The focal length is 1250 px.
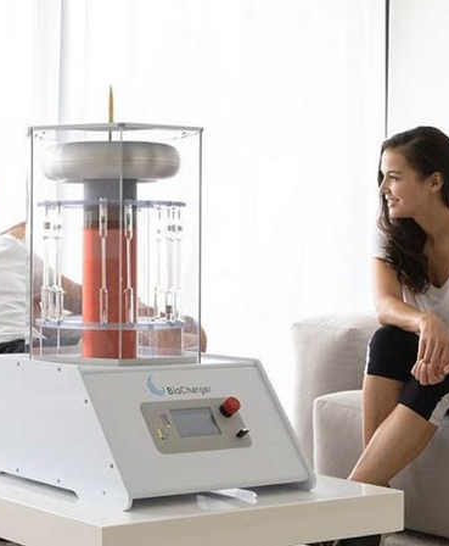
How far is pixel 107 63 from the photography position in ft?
12.3

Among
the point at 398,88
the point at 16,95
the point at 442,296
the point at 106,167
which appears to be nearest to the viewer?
the point at 106,167

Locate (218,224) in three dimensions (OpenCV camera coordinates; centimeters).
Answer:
(-2, -16, 404)

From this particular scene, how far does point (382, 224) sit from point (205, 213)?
120cm

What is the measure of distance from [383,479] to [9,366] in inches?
36.7

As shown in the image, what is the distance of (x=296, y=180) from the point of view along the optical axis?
4.21 m

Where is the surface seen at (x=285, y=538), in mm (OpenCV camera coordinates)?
(88, 384, 1824)

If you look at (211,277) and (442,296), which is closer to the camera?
(442,296)

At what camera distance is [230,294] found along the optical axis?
13.1 feet

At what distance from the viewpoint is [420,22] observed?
4.16 meters

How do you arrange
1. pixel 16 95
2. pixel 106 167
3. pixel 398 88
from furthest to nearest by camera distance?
pixel 398 88 > pixel 16 95 > pixel 106 167

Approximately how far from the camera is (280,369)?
4.04 meters

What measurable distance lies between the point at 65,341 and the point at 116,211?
23cm

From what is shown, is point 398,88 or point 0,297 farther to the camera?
point 398,88

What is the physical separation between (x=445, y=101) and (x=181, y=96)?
87 cm

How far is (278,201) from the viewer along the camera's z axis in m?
4.17

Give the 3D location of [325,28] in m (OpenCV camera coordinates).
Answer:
(0.34, -0.81, 4.18)

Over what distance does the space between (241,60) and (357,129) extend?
0.50m

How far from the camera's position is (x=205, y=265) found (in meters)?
3.99

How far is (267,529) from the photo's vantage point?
71.0 inches

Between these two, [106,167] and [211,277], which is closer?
[106,167]

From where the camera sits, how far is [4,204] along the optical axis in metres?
3.47

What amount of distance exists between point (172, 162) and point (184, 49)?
2.06 meters
